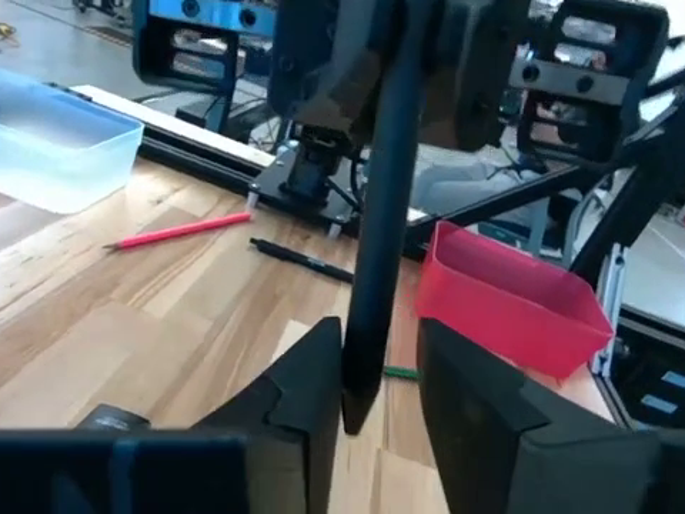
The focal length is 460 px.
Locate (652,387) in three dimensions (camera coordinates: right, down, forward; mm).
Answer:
(409, 172, 601)

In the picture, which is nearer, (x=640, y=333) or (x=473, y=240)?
(x=473, y=240)

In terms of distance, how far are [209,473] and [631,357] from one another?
688mm

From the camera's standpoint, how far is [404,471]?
30.3 centimetres

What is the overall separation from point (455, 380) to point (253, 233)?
1.481ft

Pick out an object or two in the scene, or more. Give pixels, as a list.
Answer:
- slim dark pen (370, 214)

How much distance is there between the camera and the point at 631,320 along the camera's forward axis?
59.9 centimetres

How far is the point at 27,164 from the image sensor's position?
0.402m

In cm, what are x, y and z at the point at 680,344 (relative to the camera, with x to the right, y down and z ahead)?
(43.2, 11.2, 58.4)

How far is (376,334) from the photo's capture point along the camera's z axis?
0.099 meters

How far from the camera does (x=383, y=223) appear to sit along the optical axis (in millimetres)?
96

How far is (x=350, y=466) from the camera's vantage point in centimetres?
29.2

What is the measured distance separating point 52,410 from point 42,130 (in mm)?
376

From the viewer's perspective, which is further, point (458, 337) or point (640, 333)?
point (640, 333)

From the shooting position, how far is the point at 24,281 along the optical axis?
0.336 metres

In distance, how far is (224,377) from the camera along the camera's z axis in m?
0.322

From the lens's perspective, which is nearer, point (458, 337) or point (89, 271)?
point (458, 337)

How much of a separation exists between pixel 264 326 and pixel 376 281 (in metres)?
0.300
